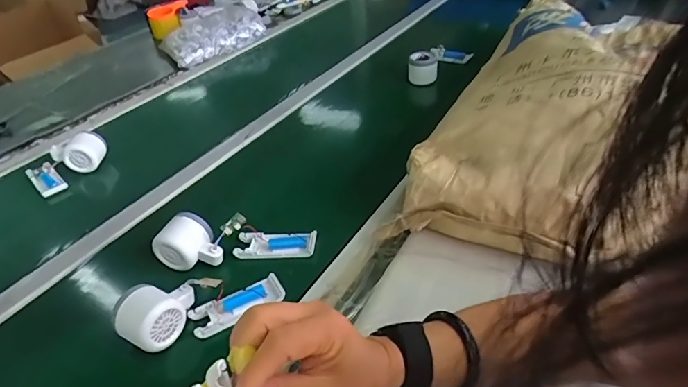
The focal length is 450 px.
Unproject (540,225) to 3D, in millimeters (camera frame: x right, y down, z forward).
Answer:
(205, 34, 473)

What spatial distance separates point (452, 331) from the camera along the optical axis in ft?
1.233

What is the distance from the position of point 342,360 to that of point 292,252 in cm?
29.3

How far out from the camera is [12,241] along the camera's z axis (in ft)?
2.322

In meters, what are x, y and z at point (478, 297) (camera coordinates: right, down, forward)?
(0.147, 0.114, 0.499)

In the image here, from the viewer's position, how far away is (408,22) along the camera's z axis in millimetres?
1449

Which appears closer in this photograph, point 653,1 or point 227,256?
point 227,256

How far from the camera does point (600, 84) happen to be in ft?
1.712

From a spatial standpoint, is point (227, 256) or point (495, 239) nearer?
point (495, 239)

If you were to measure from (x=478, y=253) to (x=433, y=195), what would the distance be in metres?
0.090

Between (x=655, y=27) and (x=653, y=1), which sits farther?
(x=653, y=1)

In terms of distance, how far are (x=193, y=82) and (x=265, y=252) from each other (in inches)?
28.95

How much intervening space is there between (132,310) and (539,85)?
541 mm

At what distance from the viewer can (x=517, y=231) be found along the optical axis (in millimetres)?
482

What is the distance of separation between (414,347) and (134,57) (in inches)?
49.35

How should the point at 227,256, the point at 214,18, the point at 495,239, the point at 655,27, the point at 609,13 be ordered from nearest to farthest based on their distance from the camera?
the point at 495,239, the point at 227,256, the point at 655,27, the point at 214,18, the point at 609,13

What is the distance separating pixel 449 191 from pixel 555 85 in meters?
0.193

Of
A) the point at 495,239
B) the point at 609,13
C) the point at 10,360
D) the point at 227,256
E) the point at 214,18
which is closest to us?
the point at 495,239

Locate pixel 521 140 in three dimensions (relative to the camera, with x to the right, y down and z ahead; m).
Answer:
(0.200, -0.060, 0.513)

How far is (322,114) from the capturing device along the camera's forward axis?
138.5 centimetres

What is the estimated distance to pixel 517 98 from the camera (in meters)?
0.559

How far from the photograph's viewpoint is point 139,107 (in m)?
1.006

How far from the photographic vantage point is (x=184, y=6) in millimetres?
1324
